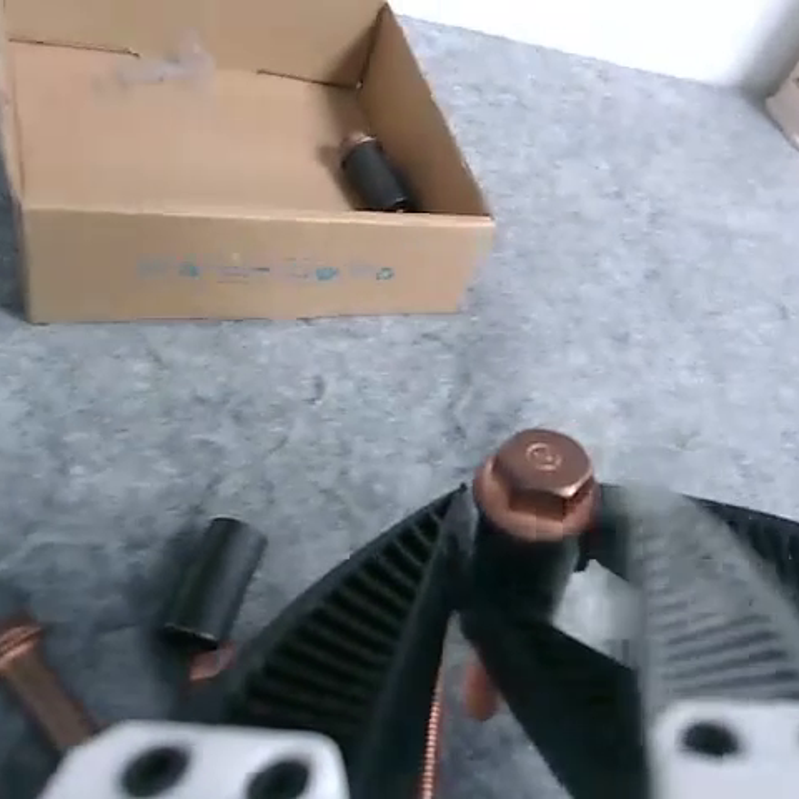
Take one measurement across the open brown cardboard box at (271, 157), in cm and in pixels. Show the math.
Physical span ≈ 15.5 cm
Edge pixels: (4, 162), (462, 154)
Span in the image = √((462 − 4)² + (162 − 154)²) = 458 px
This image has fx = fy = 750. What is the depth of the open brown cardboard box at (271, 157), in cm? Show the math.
Depth = focal length × physical span / span in the image = 750 × 15.5 / 458 = 25.4 cm
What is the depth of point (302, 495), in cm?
23.9
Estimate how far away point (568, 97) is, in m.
0.46
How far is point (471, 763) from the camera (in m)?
0.21
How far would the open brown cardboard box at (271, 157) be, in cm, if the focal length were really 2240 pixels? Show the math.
Depth = focal length × physical span / span in the image = 2240 × 15.5 / 458 = 75.8 cm
